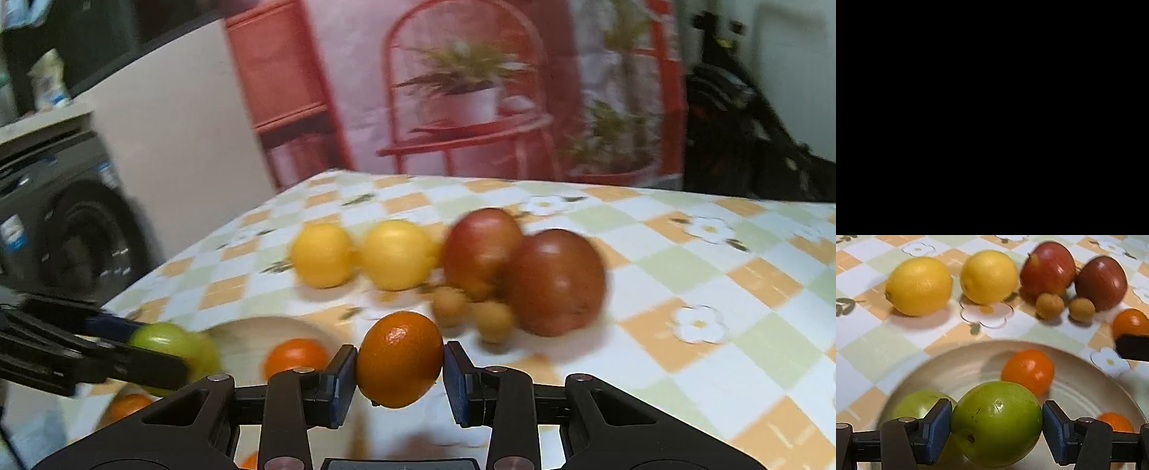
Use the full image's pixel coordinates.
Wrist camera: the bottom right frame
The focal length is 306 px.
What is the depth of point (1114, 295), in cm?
30.8
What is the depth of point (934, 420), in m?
0.12
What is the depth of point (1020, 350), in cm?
25.0
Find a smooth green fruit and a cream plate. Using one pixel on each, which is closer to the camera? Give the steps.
Smooth green fruit: pixel (996, 424), depth: about 13.2 cm
Cream plate: pixel (1131, 405), depth: about 21.6 cm
Compare the depths: 13.2 < 21.6
Answer: smooth green fruit
